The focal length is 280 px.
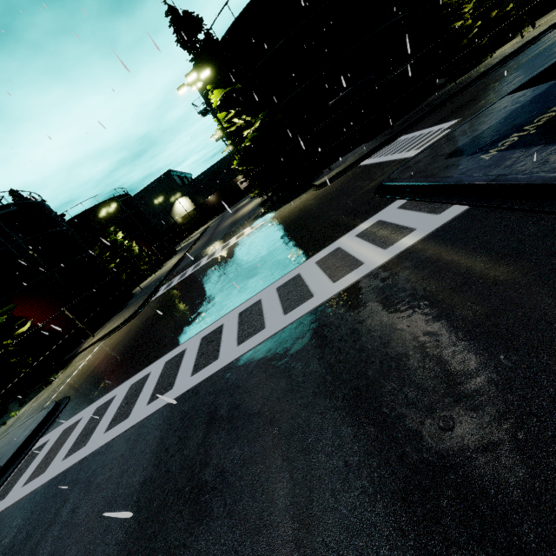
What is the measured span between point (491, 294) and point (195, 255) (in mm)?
27264

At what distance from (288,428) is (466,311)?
2905 mm

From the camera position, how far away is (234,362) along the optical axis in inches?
245

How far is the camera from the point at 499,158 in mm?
6246

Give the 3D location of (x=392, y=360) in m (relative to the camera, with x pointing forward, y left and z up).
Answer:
(3.79, -1.56, -1.13)

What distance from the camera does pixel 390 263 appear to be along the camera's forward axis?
582cm

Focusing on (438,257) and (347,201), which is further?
(347,201)

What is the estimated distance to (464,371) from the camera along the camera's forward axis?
123 inches

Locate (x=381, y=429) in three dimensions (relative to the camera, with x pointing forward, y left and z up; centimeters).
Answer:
(312, -116, -170)

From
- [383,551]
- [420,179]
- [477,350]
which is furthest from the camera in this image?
[420,179]

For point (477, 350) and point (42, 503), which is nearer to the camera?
point (477, 350)

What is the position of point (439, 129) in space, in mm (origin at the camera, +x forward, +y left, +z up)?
(12625, -7319, 6727)

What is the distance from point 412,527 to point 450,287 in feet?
10.3

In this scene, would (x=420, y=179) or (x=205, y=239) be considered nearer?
(x=420, y=179)

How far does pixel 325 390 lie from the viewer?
405cm

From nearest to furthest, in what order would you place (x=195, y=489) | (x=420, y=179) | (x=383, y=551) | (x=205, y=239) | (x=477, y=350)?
(x=383, y=551) → (x=477, y=350) → (x=195, y=489) → (x=420, y=179) → (x=205, y=239)

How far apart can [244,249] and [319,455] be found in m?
13.6

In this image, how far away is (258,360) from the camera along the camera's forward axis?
572cm

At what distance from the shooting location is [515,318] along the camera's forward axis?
3271mm

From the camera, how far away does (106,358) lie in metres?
14.0

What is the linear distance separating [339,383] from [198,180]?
75.9 metres

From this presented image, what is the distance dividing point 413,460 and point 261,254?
35.5ft

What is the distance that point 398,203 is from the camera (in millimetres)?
8266
